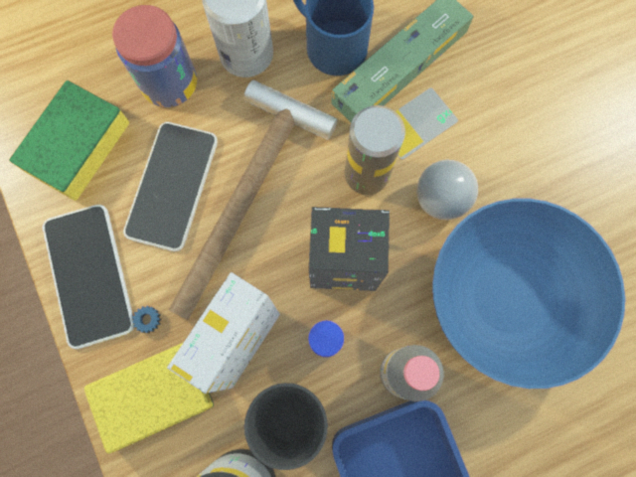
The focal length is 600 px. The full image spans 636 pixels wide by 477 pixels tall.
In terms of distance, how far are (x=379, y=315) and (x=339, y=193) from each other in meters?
0.15

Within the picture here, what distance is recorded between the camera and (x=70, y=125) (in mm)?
674

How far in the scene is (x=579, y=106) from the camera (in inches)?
28.41

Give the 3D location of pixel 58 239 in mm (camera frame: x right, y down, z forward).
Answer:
(-294, 2, 678)

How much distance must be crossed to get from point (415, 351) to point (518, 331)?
158mm

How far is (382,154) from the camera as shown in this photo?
1.868ft

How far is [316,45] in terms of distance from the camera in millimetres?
680

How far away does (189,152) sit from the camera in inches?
27.58

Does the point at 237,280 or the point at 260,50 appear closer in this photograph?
the point at 237,280

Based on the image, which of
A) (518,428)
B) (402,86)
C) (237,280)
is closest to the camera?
(237,280)

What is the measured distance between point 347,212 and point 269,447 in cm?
24.3

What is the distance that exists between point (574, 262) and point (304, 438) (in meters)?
0.35

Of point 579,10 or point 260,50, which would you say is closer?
point 260,50

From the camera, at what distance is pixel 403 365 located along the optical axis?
21.87 inches

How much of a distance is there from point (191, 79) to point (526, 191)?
412 mm

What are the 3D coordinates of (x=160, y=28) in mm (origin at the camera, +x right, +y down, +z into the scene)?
(-163, -217, 619)

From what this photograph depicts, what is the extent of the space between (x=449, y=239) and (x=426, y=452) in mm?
226

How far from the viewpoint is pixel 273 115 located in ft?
2.36

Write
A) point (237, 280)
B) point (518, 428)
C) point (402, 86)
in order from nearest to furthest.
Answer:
point (237, 280), point (518, 428), point (402, 86)

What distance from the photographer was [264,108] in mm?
705

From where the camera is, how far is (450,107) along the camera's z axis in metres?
0.72

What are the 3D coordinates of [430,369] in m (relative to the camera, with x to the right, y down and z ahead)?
(0.101, 0.117, 0.537)
